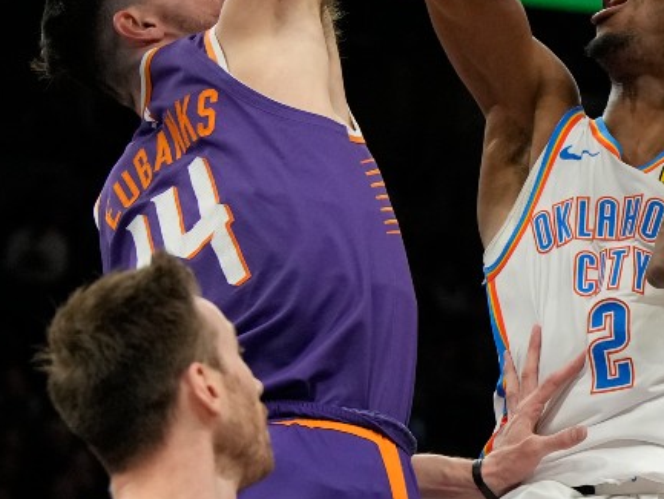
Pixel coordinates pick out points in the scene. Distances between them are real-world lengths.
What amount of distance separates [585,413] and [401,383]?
0.66 m

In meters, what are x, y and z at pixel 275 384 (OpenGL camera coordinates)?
(-0.10, -0.23, -3.66)

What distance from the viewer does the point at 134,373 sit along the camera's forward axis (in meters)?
3.06

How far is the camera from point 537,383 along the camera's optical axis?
4421 millimetres

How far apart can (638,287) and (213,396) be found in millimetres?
1555

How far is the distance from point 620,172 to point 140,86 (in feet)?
3.46

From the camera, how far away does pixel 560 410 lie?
173 inches

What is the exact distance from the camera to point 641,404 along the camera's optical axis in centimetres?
434

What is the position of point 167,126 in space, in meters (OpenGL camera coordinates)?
(-0.30, 0.22, -3.98)

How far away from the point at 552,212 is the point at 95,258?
11.7 meters

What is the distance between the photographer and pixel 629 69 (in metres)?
4.73

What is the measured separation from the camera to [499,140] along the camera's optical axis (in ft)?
15.9

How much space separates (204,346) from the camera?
10.2 ft

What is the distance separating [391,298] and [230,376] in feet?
2.36

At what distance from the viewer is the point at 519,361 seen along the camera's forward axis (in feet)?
14.7

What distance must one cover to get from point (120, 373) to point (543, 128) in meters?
1.89

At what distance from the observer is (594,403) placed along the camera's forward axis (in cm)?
435

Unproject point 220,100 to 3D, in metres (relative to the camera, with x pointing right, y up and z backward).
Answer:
(-0.20, 0.27, -3.89)
